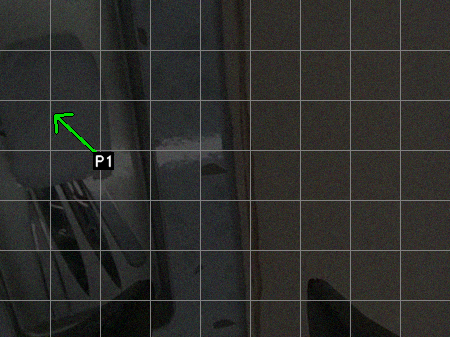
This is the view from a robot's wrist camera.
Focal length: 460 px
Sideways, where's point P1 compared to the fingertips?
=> 8.7cm left
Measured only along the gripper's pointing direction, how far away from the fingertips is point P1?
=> 9.9cm
